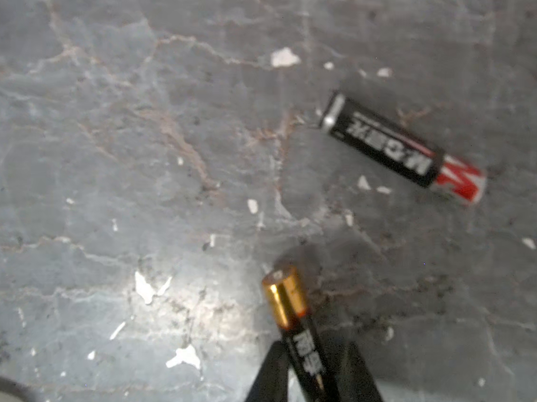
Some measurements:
Question: Where should a robot be, left or right of the red-ended battery near 404,148, to push it away from the side edge of the picture it's nearest? Answer in JSON.
Answer: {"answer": "right"}

Question: If the arm must approach the red-ended battery near 404,148 from the side without crossing over the gold-capped battery near 297,333 in the image, should it come from the right or left? Answer in JSON.
Answer: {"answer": "right"}

